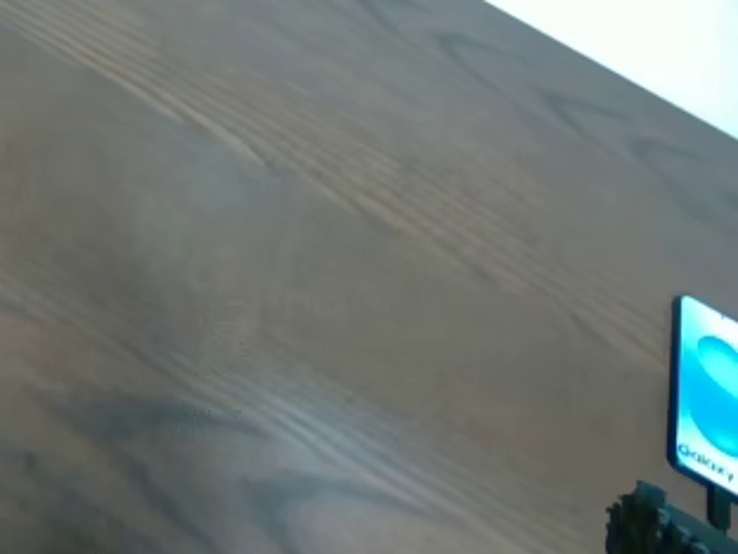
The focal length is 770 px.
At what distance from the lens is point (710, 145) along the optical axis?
78.6 cm

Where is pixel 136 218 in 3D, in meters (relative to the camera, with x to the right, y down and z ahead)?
(-0.140, -0.035, 0.445)

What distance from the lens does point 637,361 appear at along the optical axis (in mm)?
572

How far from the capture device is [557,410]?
513 mm

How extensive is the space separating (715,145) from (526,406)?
422 mm

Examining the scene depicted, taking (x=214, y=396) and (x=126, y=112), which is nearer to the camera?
(x=214, y=396)

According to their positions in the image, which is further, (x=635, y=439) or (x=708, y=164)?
(x=708, y=164)

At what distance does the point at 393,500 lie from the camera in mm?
425

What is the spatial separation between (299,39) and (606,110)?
0.996 ft

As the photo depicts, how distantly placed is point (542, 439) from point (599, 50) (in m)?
0.44

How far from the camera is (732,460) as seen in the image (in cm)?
55.2

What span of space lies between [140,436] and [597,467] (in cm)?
28.4

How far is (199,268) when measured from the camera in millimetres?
447

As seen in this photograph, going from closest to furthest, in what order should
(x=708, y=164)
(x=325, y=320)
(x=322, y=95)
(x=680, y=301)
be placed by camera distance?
(x=325, y=320) < (x=322, y=95) < (x=680, y=301) < (x=708, y=164)

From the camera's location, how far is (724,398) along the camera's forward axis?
1.912ft

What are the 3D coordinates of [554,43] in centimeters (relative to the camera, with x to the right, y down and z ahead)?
(17.4, -22.5, 77.0)

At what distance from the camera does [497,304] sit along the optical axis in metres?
0.54

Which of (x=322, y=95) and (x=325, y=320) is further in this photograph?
(x=322, y=95)

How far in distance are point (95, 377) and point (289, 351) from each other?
0.372 feet

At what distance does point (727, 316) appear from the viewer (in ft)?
2.12

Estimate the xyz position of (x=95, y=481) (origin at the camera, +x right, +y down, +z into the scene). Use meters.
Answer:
(-0.132, 0.099, 0.357)

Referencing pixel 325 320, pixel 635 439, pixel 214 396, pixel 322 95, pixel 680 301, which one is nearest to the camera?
pixel 214 396

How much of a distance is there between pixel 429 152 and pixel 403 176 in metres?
0.04
